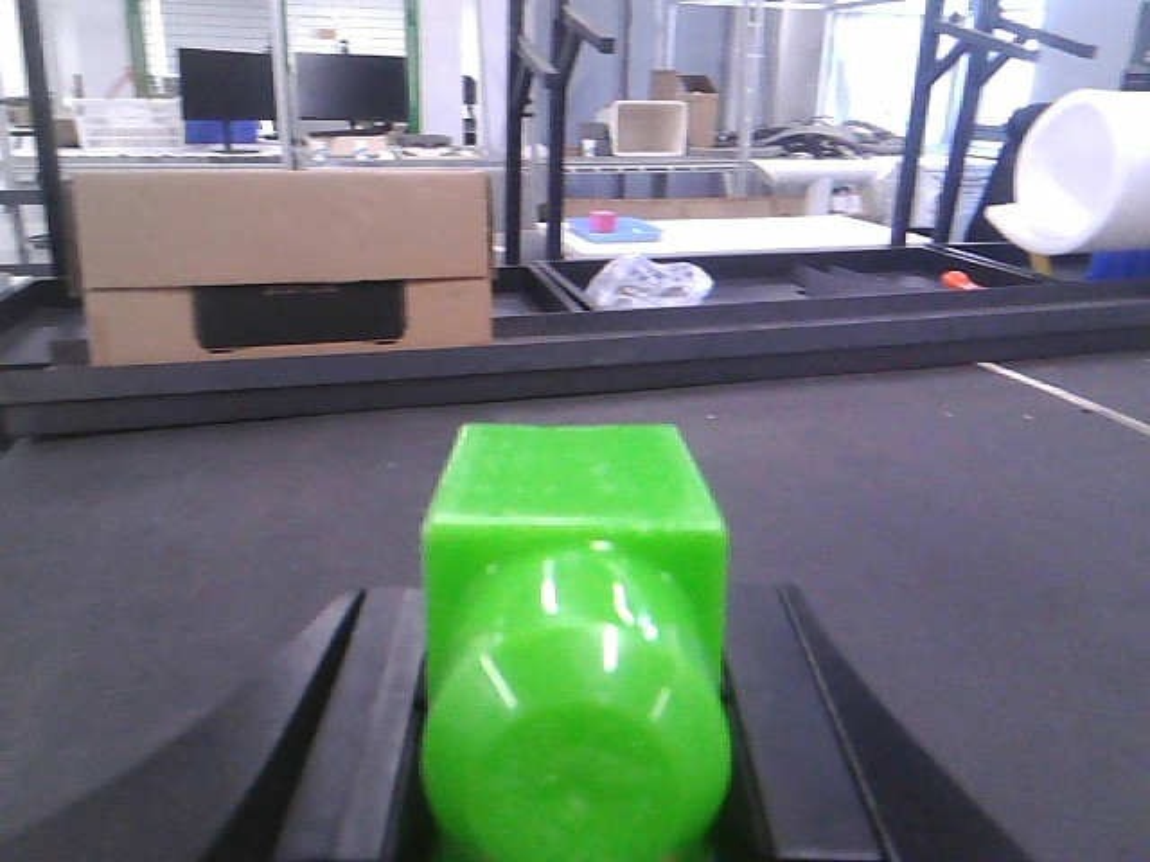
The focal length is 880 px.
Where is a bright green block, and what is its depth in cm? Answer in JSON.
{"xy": [577, 744], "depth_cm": 7.8}
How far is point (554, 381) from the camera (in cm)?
111.2
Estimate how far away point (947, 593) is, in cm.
71.2
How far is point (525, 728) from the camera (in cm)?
7.9
